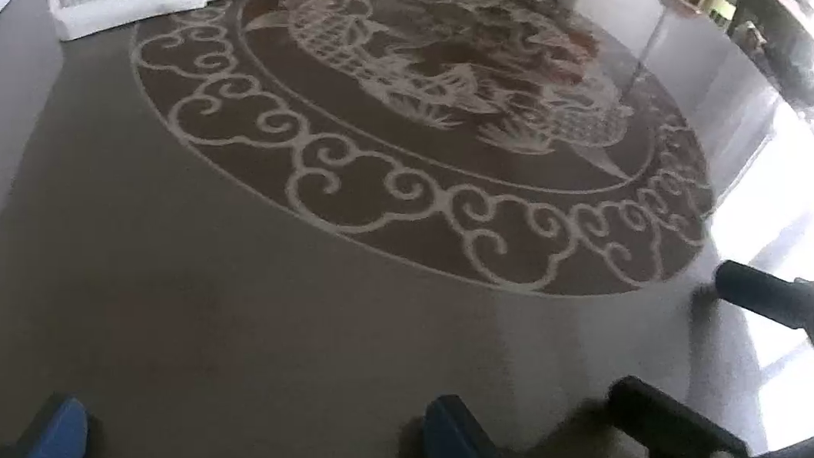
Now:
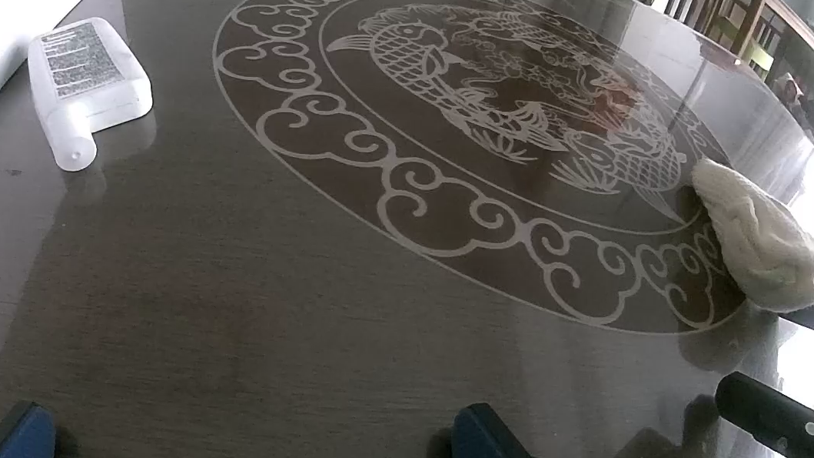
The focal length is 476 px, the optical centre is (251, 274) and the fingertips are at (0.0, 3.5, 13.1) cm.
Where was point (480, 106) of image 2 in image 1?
[403, 73]
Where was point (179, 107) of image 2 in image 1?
[97, 102]
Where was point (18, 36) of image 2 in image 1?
out of view
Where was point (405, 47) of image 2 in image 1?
[327, 19]
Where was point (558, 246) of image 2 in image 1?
[482, 212]
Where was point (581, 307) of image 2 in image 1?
[507, 274]
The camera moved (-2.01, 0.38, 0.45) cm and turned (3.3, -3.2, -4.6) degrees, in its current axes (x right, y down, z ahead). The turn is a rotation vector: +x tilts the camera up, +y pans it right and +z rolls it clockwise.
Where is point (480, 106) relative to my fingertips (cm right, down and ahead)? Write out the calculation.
In image 1: (403, 73)
Lens distortion: too large to triangulate
Depth ≈ 20.5 cm
Right of the camera ≈ 11.3 cm
Down from the camera ≈ -8.3 cm
Offset = (right, down, depth) − fingertips = (11.3, -8.3, 20.5) − (0.0, 3.5, 13.1) = (11.3, -11.8, 7.4) cm
Between the fingers? no
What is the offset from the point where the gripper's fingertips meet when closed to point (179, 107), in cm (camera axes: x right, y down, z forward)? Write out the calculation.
In image 1: (97, 102)
Lens distortion: too large to triangulate
Depth ≈ 19.9 cm
Right of the camera ≈ -3.2 cm
Down from the camera ≈ -7.4 cm
Offset = (right, down, depth) − fingertips = (-3.2, -7.4, 19.9) − (0.0, 3.5, 13.1) = (-3.2, -10.9, 6.8) cm
Between the fingers? no
